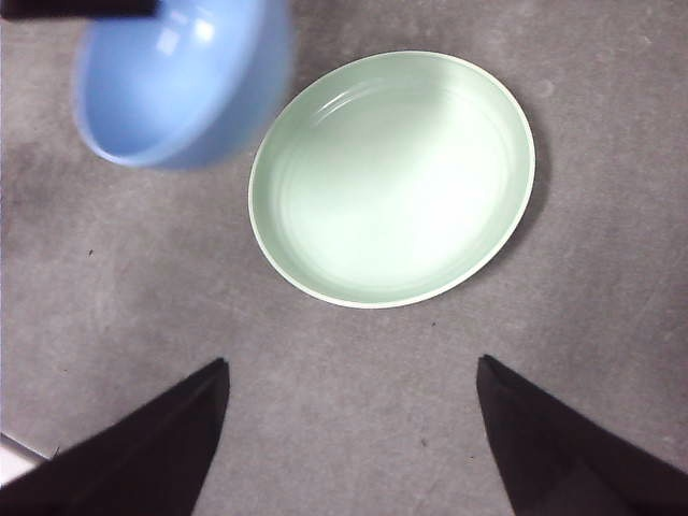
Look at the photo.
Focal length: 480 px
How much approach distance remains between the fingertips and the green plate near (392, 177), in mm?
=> About 245 mm.
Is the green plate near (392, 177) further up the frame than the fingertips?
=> Yes.
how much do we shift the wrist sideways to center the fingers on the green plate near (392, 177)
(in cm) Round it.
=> 3 cm right.
